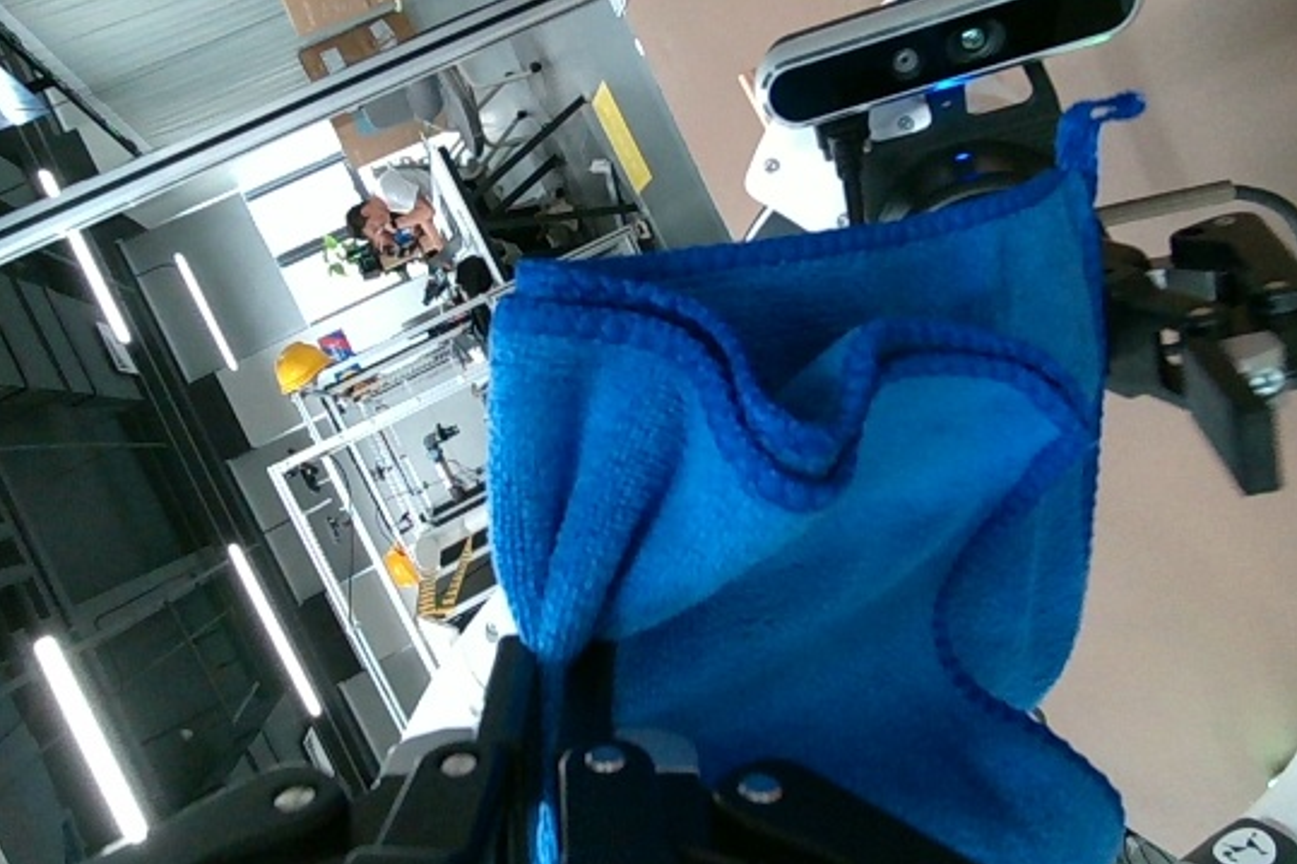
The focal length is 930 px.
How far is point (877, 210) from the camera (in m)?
0.353
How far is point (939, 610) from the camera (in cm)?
16.5
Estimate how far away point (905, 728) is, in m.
0.162
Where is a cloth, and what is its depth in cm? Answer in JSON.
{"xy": [804, 489], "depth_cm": 14.1}
